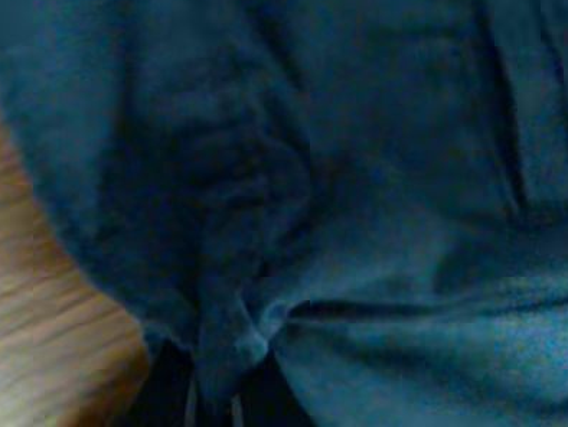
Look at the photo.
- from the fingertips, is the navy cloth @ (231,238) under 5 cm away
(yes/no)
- Yes
